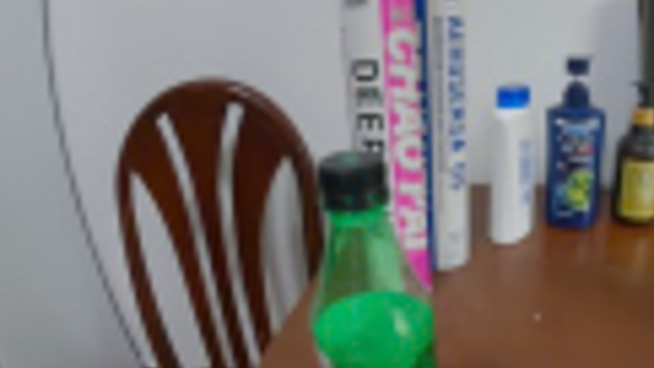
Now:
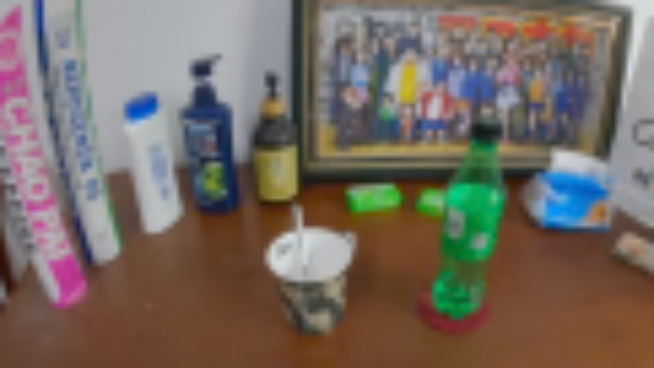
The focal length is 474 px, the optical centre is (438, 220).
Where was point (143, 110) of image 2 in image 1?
[514, 100]
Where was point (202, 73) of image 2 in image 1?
[577, 70]
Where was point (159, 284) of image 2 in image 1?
[536, 293]
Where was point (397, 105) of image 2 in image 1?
out of view
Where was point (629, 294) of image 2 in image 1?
out of view
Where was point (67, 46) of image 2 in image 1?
out of view
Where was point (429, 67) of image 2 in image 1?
out of view
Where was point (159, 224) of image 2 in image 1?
[513, 234]
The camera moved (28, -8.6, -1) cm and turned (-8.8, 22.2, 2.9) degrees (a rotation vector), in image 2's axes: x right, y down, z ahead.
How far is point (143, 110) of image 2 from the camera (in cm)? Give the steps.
Same point in image 1: (514, 100)
Lens distortion: too large to triangulate
Estimated depth ~ 55.2 cm
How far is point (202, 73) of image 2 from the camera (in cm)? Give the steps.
Same point in image 1: (577, 70)
Lens distortion: too large to triangulate
Estimated depth ~ 58.7 cm
